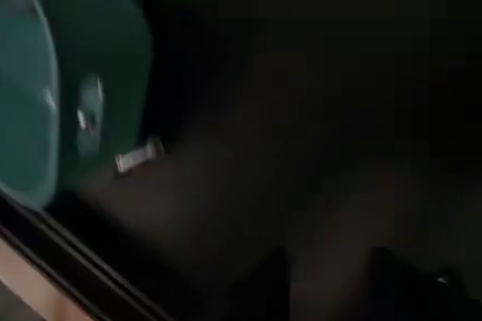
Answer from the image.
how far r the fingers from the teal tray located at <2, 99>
23.6 cm
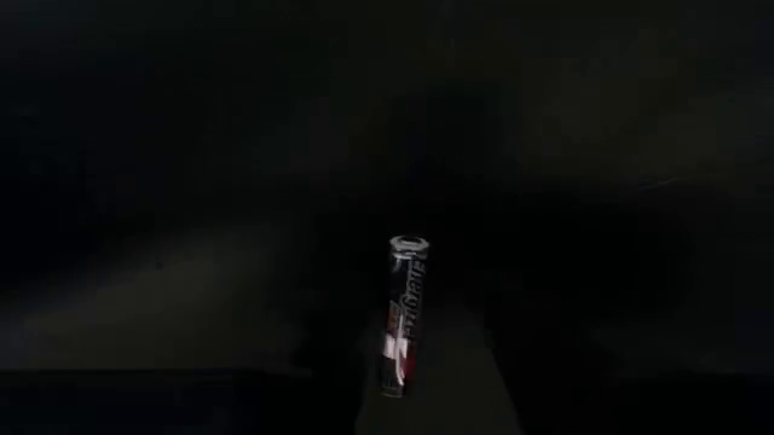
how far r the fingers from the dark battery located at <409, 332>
1.5 cm
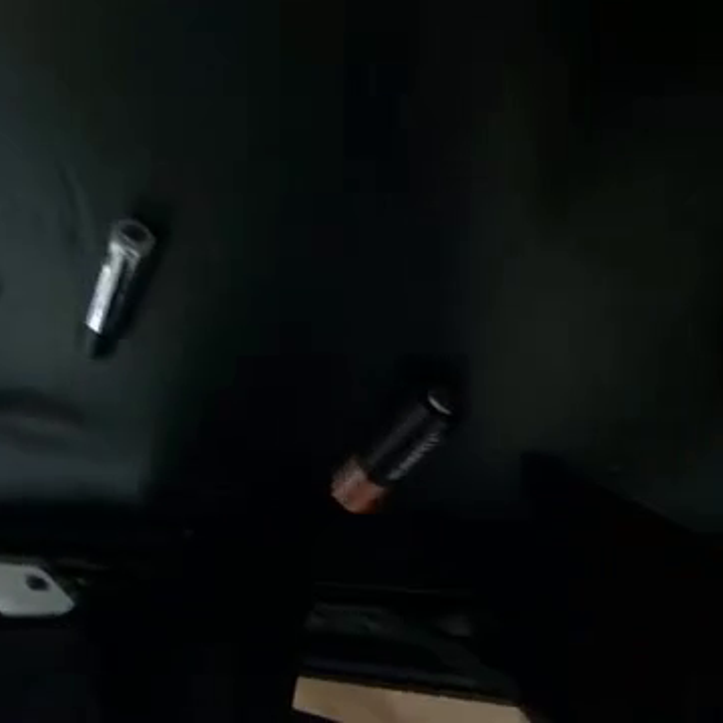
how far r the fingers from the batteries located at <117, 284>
9.9 cm
